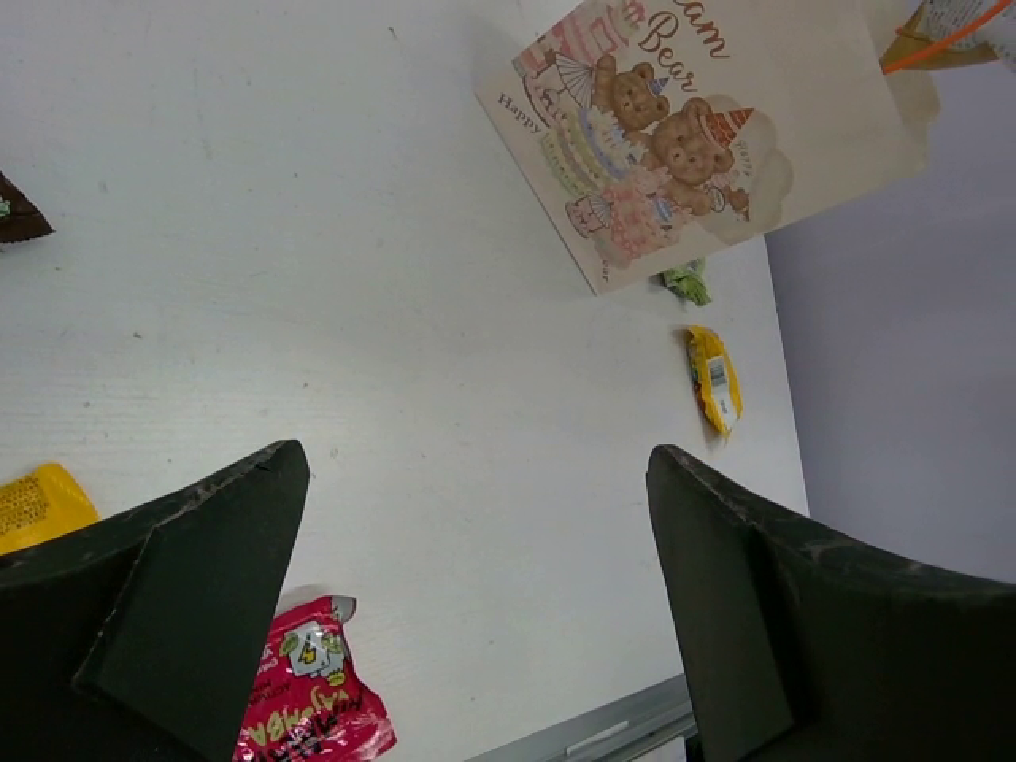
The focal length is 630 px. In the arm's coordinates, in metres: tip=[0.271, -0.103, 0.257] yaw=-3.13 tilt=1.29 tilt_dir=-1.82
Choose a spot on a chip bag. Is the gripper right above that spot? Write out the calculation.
Chip bag: at (311, 710)
Going straight down, the gripper lands at: (179, 523)
Error right in the picture ≈ 0.082 m
Error up in the picture ≈ -0.097 m
Picture right, in the arm's axes = (cos(yaw), sin(yaw)) = (cos(-3.13), sin(-3.13)) = (-1.000, -0.012)
Picture up, in the arm's axes = (-sin(yaw), cos(yaw)) = (0.012, -1.000)
Move = error right · picture right + error up · picture up = 0.082 · (-1.000, -0.012) + (-0.097) · (0.012, -1.000) = (-0.083, 0.096) m
Target = tip + move = (0.271, -0.103) + (-0.083, 0.096) = (0.188, -0.007) m
Length of the move = √((-0.083)² + 0.096²) = 0.127 m
Lined up (within 0.02 m)? 0.127 ≥ 0.02, so no
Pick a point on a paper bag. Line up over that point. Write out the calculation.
Paper bag: at (672, 127)
Going straight down, the gripper lands at: (179, 523)
Error right in the picture ≈ 0.252 m
Error up in the picture ≈ 0.292 m
Picture right, in the arm's axes = (cos(yaw), sin(yaw)) = (cos(-3.13), sin(-3.13)) = (-1.000, -0.012)
Picture up, in the arm's axes = (-sin(yaw), cos(yaw)) = (0.012, -1.000)
Move = error right · picture right + error up · picture up = 0.252 · (-1.000, -0.012) + 0.292 · (0.012, -1.000) = (-0.248, -0.295) m
Target = tip + move = (0.271, -0.103) + (-0.248, -0.295) = (0.023, -0.398) m
Length of the move = √((-0.248)² + (-0.295)²) = 0.385 m
Lined up to begin with (within 0.02 m)? 0.385 ≥ 0.02, so no
